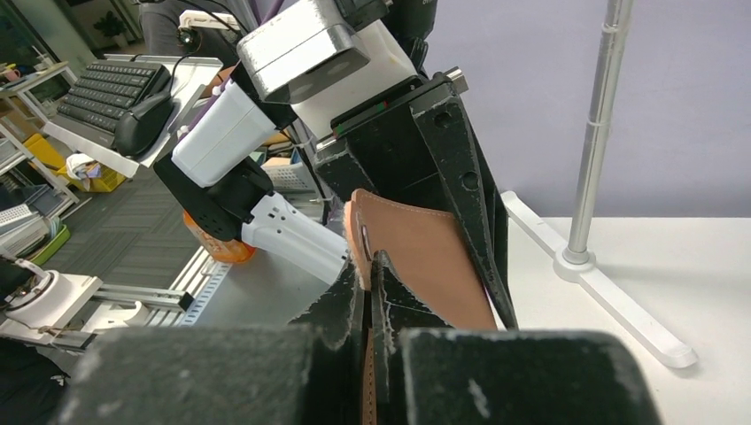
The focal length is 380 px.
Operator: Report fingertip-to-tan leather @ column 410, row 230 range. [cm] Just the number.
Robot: 2.7
